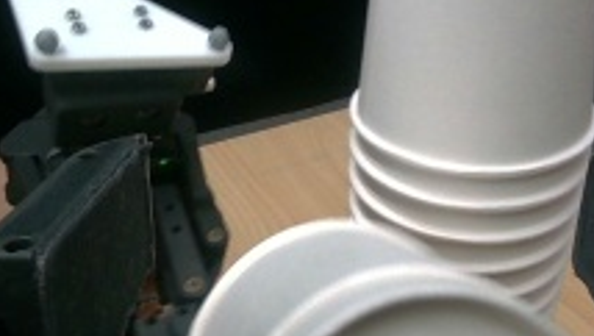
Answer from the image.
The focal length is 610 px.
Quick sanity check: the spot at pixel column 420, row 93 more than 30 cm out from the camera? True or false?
False

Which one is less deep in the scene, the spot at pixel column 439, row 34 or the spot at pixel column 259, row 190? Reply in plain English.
Pretty sure it's the spot at pixel column 439, row 34.

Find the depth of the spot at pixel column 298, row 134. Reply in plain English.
Roughly 68.3 cm from the viewpoint.

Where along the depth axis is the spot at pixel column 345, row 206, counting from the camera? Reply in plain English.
It's 56.6 cm away.

